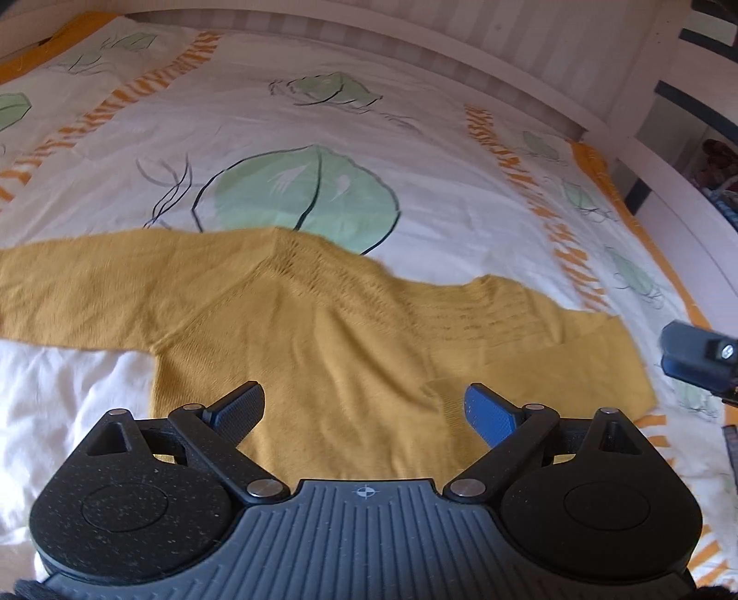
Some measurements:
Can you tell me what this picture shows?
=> A mustard-yellow knit sweater is spread out on a bed with a white cover printed with green leaves and orange stripes, with a black and grey gripper in the foreground and part of another dark device at the right edge.
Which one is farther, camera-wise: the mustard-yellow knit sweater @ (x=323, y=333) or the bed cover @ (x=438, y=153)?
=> bed cover
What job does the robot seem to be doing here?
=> Probably folding a garment
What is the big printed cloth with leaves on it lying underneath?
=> The leaf-printed cloth is underneath a mustard-yellow sweater.
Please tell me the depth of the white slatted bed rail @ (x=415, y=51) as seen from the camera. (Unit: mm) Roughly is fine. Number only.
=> 852
